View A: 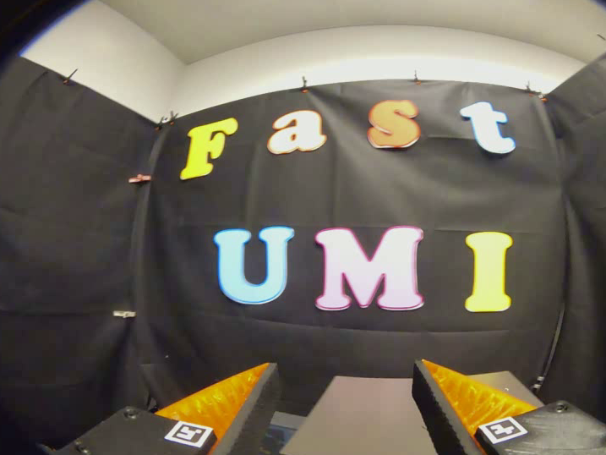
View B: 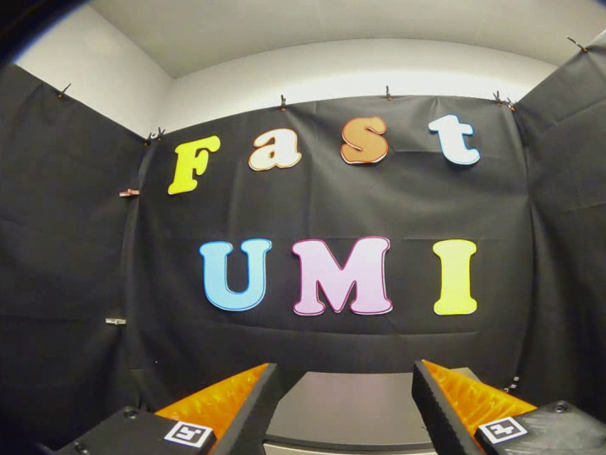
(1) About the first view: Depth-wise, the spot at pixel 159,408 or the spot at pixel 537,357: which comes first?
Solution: spot at pixel 537,357
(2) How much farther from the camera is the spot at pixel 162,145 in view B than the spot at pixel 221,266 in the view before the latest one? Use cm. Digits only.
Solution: 37.6
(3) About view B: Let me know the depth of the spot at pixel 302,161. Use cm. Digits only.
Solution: 111.7
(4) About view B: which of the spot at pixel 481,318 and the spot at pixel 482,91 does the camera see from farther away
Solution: spot at pixel 482,91
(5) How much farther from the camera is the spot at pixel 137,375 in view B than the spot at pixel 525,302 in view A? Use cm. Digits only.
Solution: 31.5
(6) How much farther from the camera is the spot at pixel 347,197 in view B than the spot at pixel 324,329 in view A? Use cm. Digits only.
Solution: 15.8
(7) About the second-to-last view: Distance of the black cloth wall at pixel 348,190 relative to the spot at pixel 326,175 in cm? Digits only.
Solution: 10.8
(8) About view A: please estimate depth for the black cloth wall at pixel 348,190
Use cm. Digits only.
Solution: 94.4
